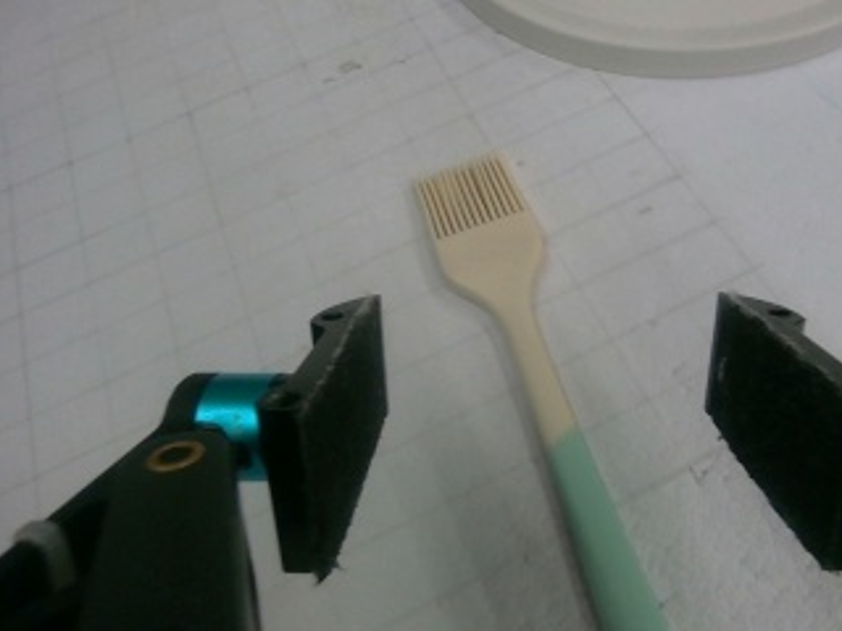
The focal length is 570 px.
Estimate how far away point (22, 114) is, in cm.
23.1
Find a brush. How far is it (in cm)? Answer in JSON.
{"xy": [480, 216], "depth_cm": 17.7}
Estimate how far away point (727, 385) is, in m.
0.10
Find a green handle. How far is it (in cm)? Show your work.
Pixel: (598, 563)
Edge pixels: (574, 548), (620, 528)
Apparent size = √((620 - 574)² + (548 - 528)²) = 50 px
Actual size ≈ 1.2 cm
Distance from the camera = focal length × actual size / apparent size = 570 × 1.2 / 50 = 13.7 cm
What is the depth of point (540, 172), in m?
0.19
